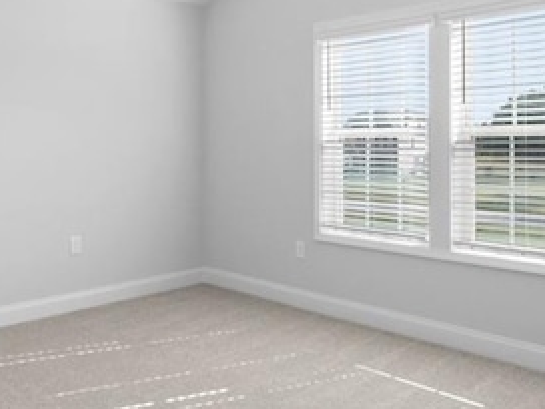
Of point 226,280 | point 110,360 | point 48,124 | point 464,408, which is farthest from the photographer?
point 226,280

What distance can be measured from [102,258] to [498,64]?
292 cm

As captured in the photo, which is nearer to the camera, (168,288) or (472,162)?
(472,162)

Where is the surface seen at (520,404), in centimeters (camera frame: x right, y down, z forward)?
(110, 88, 298)

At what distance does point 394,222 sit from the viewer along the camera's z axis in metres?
4.08

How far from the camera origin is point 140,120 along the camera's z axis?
15.7 ft

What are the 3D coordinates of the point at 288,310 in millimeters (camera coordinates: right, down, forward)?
(107, 708, 4484)

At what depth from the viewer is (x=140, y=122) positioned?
4796mm

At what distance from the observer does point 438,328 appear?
3781mm

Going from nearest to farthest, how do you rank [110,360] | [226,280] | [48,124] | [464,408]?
1. [464,408]
2. [110,360]
3. [48,124]
4. [226,280]

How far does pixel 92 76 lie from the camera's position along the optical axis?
4.49 metres

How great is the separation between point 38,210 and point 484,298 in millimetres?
2822

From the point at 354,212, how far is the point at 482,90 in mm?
1175

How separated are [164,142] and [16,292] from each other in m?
1.51

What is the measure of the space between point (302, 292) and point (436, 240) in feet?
3.68

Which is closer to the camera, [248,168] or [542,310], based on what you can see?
[542,310]

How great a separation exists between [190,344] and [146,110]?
1887 mm

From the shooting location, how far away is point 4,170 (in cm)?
410

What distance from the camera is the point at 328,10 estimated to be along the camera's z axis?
4207 mm

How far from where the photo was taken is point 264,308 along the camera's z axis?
4.53 metres

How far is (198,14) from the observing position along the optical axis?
507cm

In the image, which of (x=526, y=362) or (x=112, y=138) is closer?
(x=526, y=362)

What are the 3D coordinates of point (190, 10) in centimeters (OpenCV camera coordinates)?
(-65, -154, 502)
